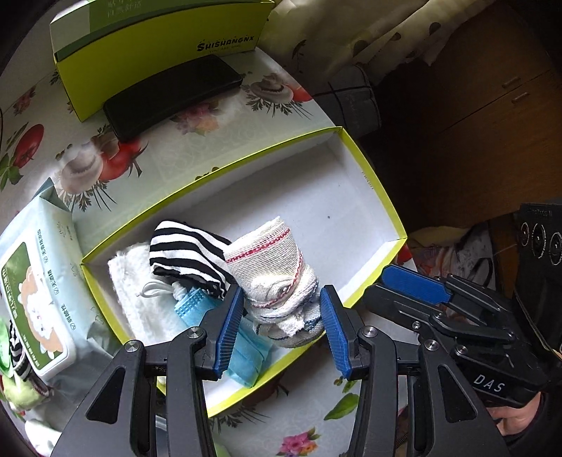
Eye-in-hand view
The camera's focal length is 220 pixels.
Can you tell how far the black-and-white striped sock at column 186, row 253 is from the camera?
(A) 5.0 inches (B) 9.2 inches
Answer:
A
From the camera, how far is the blue face mask at column 246, row 355?
(A) 1.3 inches (B) 5.5 inches (C) 2.6 inches
Answer:
B
How far do you reckon the spot at column 439, row 210 is from the black phone at column 172, row 95?
(A) 20.2 inches (B) 40.1 inches (C) 79.7 inches
Answer:
B
Find the distance between the black phone at column 172, row 95 and the camera.
(A) 3.4 inches (B) 7.1 inches
Answer:
B
please estimate depth for the white fluffy cloth at column 130, row 281
(A) 17.1 inches (B) 4.8 inches (C) 2.6 inches (D) 9.1 inches
Answer:
B
the depth at the spot at column 439, row 210?
(A) 54.8 inches (B) 9.1 inches (C) 30.2 inches (D) 16.6 inches
Answer:
C
ok so the spot at column 216, row 237 and the spot at column 398, row 169, which one is further away from the camera in this shot
(A) the spot at column 398, row 169 (B) the spot at column 216, row 237
Answer:
A
